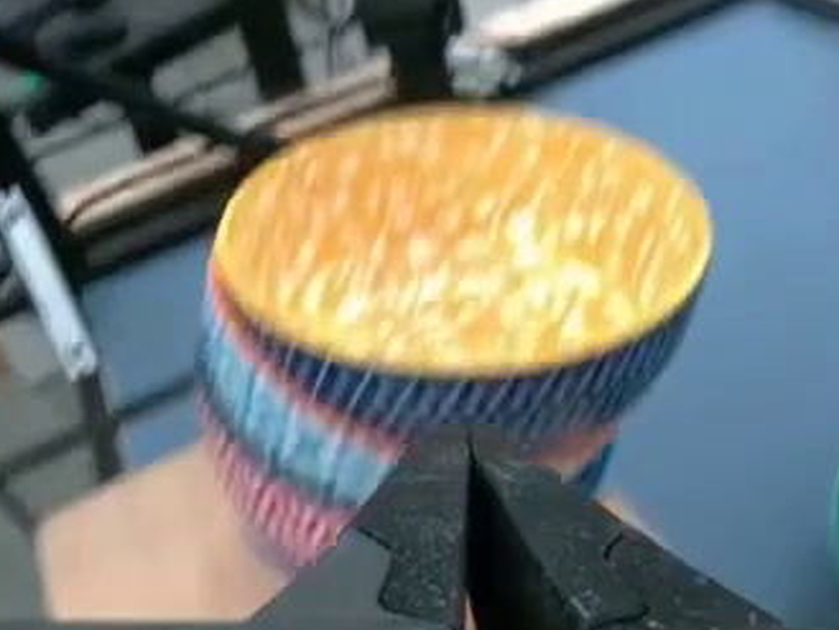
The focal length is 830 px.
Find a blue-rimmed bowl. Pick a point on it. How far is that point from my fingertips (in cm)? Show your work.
Where the fingertips would meet: pixel (467, 455), depth ≈ 10.9 cm
Blue-rimmed bowl: pixel (465, 246), depth ≈ 26.0 cm
Forward = object depth - fingertip depth = 26.0 - 10.9 = 15.1 cm
Right of the fingertips ≈ 1.4 cm
Down from the fingertips ≈ -4.0 cm
Distance = sqrt(forward^2 + right^2 + down^2) = sqrt(15.1^2 + 1.4^2 + (-4.0)^2) = 15.7 cm
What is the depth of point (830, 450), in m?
0.451
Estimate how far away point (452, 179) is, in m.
0.259
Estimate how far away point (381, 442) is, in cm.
17.2
